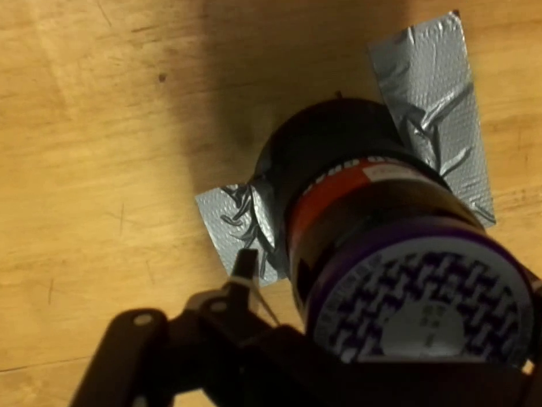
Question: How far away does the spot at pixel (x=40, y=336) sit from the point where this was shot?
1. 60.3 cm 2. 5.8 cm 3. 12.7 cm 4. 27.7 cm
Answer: 4

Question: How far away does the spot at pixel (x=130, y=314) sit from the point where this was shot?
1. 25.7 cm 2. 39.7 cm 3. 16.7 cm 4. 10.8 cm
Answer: 4

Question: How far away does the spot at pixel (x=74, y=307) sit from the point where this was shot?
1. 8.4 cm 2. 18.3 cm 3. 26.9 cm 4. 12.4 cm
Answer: 3

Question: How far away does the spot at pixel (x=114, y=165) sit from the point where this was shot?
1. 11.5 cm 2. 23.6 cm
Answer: 2

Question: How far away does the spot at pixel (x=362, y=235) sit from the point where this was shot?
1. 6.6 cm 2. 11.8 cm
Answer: 2

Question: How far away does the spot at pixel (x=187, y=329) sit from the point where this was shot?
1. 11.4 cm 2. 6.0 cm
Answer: 1

